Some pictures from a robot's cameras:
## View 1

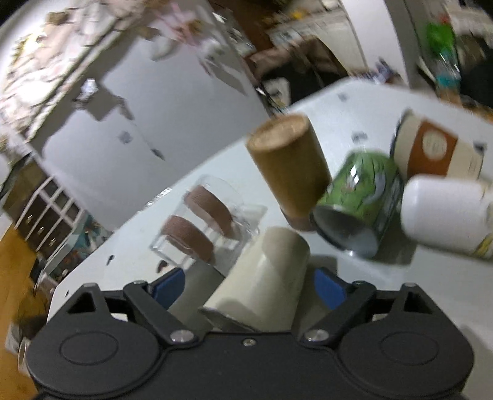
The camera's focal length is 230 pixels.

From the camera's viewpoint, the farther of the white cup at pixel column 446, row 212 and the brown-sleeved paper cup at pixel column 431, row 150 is the brown-sleeved paper cup.
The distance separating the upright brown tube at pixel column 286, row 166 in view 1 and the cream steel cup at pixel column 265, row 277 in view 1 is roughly 10 cm.
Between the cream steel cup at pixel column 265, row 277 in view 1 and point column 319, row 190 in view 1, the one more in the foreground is the cream steel cup at pixel column 265, row 277 in view 1.
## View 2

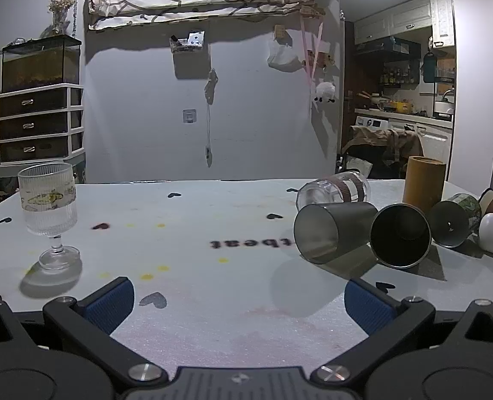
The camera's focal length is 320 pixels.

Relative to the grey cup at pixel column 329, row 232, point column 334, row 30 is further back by 86 cm.
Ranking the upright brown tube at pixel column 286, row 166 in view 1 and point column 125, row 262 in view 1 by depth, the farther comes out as point column 125, row 262 in view 1.
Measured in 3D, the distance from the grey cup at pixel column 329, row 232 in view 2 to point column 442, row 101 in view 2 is 225 cm.
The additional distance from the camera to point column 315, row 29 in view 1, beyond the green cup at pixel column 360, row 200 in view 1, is 138 cm.
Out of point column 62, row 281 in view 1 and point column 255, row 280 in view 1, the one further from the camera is point column 62, row 281 in view 1.
